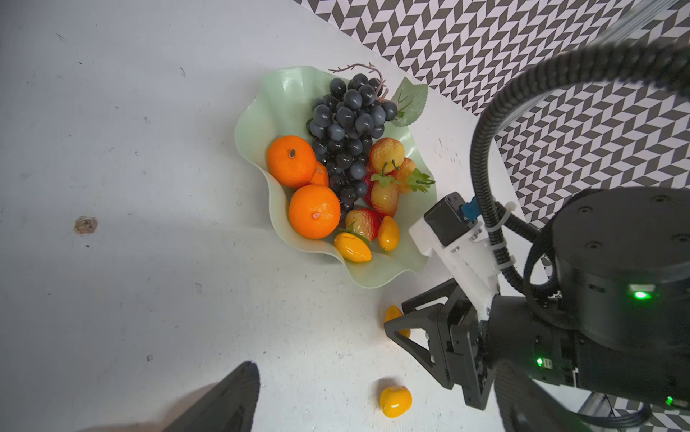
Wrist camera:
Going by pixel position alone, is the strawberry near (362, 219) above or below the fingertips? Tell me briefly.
The strawberry near (362, 219) appears above the fingertips in the picture.
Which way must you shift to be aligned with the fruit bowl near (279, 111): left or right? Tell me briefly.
My answer: left.
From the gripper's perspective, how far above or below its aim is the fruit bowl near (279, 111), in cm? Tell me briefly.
7.7 centimetres up.
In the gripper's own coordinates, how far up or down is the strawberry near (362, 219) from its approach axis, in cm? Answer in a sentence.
Move the gripper 2.1 centimetres down.
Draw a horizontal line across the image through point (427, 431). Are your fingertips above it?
Yes.
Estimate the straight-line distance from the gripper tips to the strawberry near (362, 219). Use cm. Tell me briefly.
17.4 centimetres in a straight line.
